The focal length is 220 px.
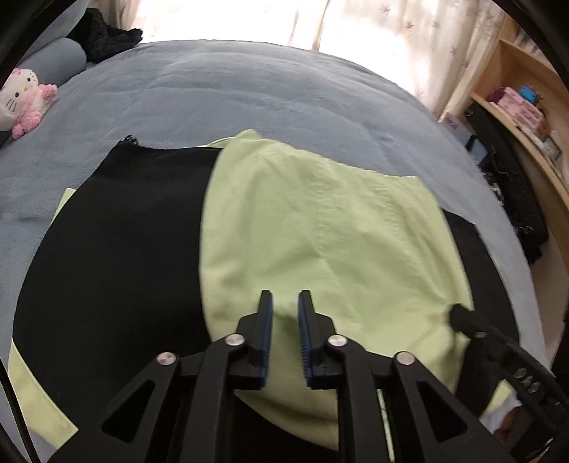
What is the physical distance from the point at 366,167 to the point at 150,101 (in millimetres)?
355

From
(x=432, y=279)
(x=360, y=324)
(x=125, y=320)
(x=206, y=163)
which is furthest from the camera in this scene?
(x=206, y=163)

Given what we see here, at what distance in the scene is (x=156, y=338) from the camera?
0.10m

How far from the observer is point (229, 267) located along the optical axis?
12.1 cm

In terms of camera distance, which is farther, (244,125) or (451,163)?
(451,163)

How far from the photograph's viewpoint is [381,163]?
0.972ft

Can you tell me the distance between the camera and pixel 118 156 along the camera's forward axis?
6.88 inches

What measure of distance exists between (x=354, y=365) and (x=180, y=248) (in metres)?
0.12

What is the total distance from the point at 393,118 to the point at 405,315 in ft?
1.59

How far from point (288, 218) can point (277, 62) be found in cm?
58.5

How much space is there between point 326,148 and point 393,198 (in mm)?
120

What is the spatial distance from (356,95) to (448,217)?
0.38 metres

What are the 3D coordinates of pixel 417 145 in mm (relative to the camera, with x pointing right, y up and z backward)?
(289, 191, -398)

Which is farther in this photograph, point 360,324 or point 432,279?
point 432,279

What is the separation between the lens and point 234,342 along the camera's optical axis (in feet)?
0.24

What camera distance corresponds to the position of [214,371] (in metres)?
0.06

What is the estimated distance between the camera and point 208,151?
203 millimetres

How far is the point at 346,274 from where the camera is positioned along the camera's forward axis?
0.15 metres

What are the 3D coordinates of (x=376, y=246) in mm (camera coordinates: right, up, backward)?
(72, -11, -164)

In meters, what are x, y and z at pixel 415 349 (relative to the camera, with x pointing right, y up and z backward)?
(0.099, -0.087, -0.129)

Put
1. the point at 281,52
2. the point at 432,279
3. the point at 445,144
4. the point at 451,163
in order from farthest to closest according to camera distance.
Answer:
the point at 281,52 → the point at 445,144 → the point at 451,163 → the point at 432,279

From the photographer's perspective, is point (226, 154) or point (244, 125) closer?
point (226, 154)

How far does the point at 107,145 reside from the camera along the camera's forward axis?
206 millimetres
